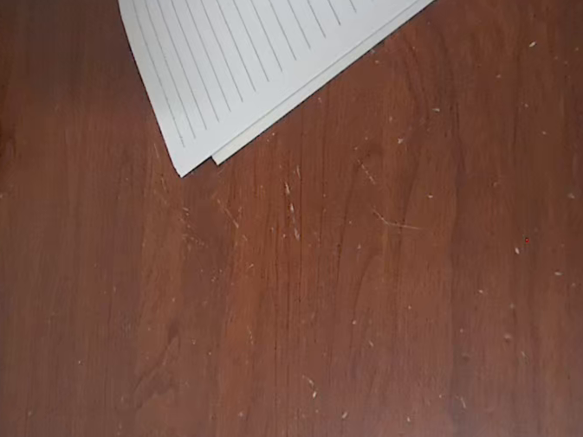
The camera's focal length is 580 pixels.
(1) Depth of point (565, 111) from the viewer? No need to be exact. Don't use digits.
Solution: eighteen centimetres
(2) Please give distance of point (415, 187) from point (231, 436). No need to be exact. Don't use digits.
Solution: thirteen centimetres
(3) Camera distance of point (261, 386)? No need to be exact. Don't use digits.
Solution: twenty-five centimetres
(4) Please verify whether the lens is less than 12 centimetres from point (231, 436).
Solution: no
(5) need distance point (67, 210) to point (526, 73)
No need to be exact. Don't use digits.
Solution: twenty-seven centimetres
